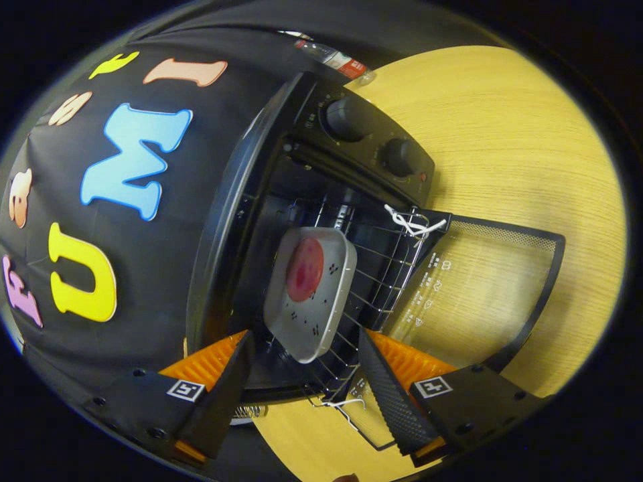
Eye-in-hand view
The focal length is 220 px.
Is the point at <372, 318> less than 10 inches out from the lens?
Yes
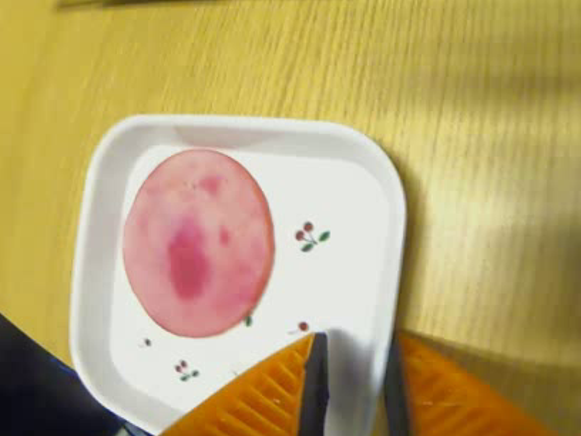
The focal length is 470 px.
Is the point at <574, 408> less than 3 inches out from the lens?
No
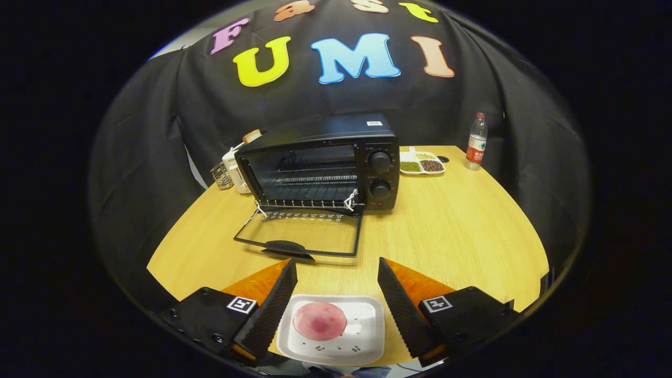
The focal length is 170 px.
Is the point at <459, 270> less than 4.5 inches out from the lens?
No
